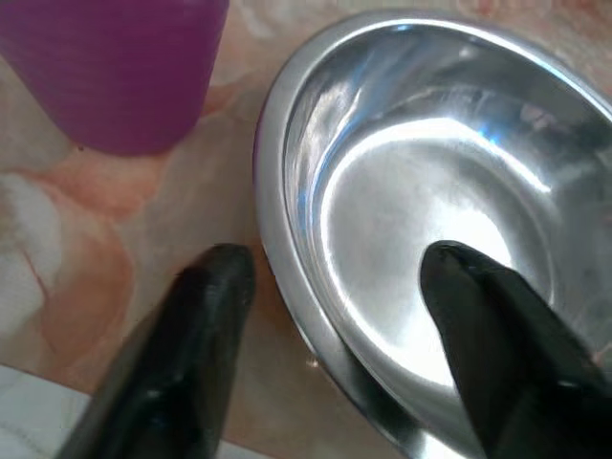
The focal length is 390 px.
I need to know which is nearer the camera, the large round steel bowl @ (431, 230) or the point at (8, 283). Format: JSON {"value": "point at (8, 283)"}
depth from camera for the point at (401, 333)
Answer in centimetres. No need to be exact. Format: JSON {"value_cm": 15}
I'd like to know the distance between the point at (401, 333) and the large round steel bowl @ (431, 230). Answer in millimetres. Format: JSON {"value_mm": 47}
